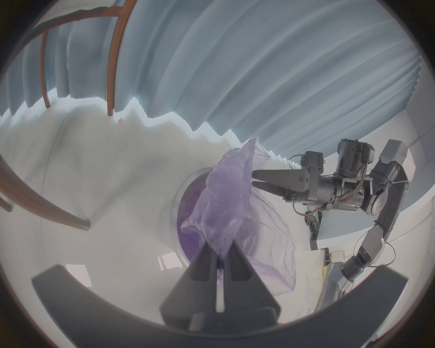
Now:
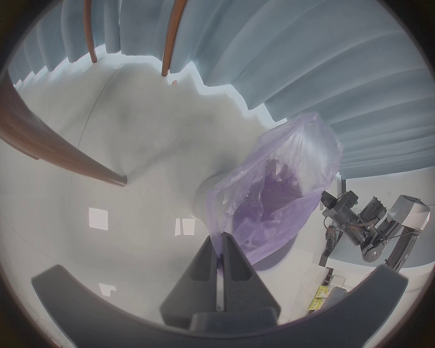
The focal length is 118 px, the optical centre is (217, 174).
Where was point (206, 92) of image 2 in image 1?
[151, 124]
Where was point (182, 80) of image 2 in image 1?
[127, 117]
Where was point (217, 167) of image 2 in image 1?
[174, 192]
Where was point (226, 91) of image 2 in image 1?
[170, 119]
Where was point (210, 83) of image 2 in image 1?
[153, 114]
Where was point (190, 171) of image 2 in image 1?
[149, 201]
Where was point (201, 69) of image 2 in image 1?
[143, 103]
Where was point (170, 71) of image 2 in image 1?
[115, 110]
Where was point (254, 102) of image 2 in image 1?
[197, 123]
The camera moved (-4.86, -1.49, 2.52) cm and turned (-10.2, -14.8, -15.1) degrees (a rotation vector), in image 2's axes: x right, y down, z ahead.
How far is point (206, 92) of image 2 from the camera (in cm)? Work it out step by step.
Same point in image 1: (151, 124)
Lens distortion: too large to triangulate
Depth ≈ 42.6 cm
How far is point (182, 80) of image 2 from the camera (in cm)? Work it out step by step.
Same point in image 1: (127, 117)
Lens distortion: too large to triangulate
Depth ≈ 38.4 cm
